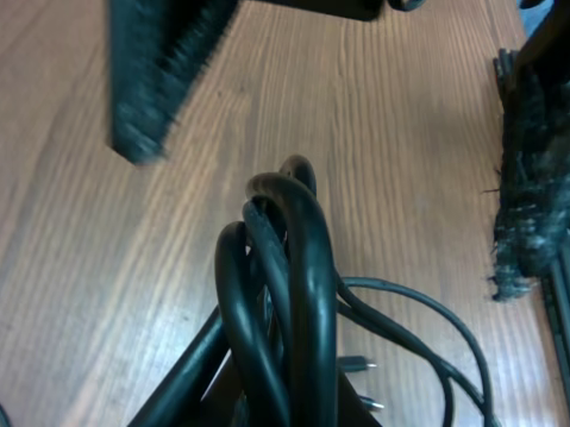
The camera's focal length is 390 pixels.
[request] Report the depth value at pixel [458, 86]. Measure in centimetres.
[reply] 47.1 cm
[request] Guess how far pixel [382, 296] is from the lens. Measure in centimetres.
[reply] 32.8 cm
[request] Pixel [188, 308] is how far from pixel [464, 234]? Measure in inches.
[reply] 10.2 in
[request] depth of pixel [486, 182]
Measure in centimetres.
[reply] 40.0 cm
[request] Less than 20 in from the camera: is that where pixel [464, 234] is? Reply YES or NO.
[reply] YES
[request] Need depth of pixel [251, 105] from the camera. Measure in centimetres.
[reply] 42.3 cm
